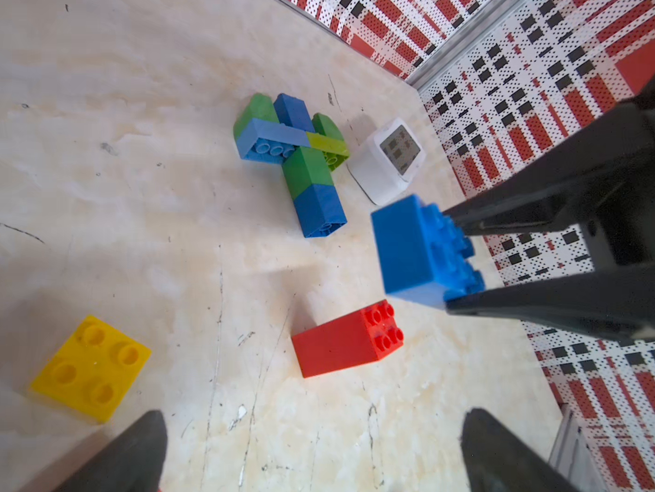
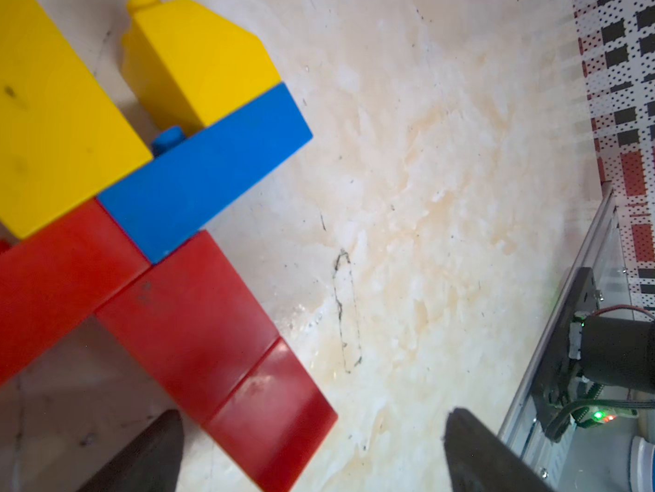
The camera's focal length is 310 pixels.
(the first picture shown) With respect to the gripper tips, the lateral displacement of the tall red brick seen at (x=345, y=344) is 0.021 m right.
